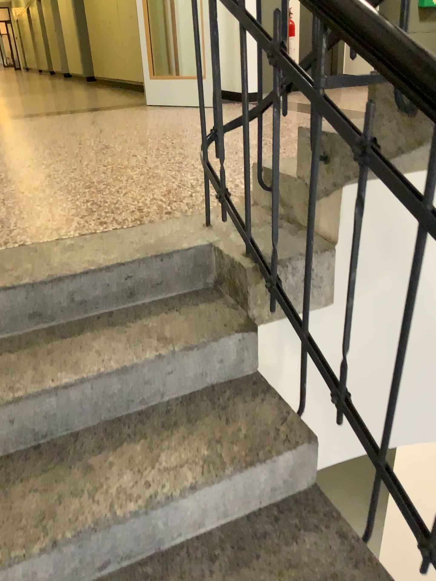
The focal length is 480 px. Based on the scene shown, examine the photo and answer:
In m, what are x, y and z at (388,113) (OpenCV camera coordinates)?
(0.39, -0.39, 1.11)

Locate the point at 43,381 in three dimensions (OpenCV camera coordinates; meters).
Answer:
(-0.42, 0.23, 1.16)

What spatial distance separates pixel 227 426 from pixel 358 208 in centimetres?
63

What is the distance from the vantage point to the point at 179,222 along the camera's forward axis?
172cm

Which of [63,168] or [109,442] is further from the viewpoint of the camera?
[63,168]

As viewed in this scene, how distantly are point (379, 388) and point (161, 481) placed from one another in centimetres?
102

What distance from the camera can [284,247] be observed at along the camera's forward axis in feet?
4.91

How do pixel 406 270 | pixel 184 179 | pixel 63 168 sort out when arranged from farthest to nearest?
1. pixel 63 168
2. pixel 184 179
3. pixel 406 270

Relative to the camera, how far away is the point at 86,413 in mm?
1209

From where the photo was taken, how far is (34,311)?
1.35 m

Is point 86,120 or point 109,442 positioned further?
point 86,120

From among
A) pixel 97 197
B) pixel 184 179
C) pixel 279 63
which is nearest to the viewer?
pixel 279 63

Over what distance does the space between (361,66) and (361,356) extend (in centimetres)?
98

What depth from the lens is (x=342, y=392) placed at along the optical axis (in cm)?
110

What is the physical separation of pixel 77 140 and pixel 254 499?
9.83 feet

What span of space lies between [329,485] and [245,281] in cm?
100

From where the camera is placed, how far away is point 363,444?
1031mm

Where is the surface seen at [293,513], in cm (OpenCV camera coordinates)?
(18, 55, 115)

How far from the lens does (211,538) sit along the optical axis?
3.63 ft

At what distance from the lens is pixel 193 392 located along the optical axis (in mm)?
1324

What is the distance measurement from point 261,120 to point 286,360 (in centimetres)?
101

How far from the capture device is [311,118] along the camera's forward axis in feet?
3.18

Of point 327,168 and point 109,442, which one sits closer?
point 109,442
